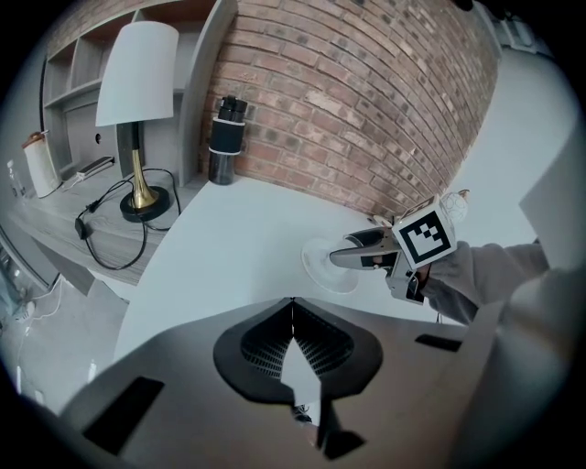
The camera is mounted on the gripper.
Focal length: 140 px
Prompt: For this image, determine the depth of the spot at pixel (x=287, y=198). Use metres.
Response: 0.482 meters

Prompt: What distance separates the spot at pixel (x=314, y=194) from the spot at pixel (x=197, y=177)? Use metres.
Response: 0.466 meters

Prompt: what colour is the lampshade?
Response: white

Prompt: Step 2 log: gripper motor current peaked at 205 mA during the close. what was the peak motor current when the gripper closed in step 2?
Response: 205 mA

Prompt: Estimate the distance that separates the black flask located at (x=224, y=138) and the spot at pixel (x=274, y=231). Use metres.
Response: 0.276 meters

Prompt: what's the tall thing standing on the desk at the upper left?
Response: a table lamp

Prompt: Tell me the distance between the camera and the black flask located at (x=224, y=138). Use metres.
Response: 0.299 meters

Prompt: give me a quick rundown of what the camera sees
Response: A white table stands against a brick wall, with a dark bottle near the wall and a second gripper carrying a black and white marker over a round, pale item. On the left is a grey wooden desk unit with cubbies, holding a lamp and its cable. The camera's own gripper is at the bottom of the frame.

